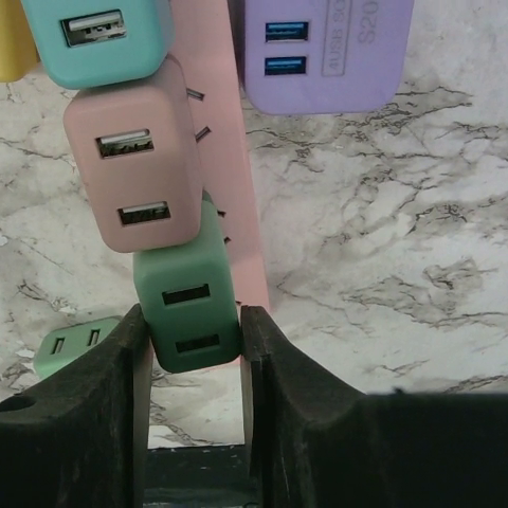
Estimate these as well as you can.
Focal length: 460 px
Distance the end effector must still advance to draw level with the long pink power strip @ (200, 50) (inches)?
Ignoring sideways offset, the long pink power strip @ (200, 50) is ahead of the fingertips along the gripper's axis by 2.1 inches.
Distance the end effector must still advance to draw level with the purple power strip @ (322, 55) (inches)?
Ignoring sideways offset, the purple power strip @ (322, 55) is ahead of the fingertips along the gripper's axis by 2.0 inches.
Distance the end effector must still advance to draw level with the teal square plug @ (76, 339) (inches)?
Ignoring sideways offset, the teal square plug @ (76, 339) is ahead of the fingertips along the gripper's axis by 1.1 inches.
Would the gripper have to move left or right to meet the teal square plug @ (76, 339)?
With the gripper as reference, the teal square plug @ (76, 339) sits to the left.
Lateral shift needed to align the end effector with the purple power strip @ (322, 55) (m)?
Seen from the wrist camera, the purple power strip @ (322, 55) is offset from the fingertips by 0.037 meters right.
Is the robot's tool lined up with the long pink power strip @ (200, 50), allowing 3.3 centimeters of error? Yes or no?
no
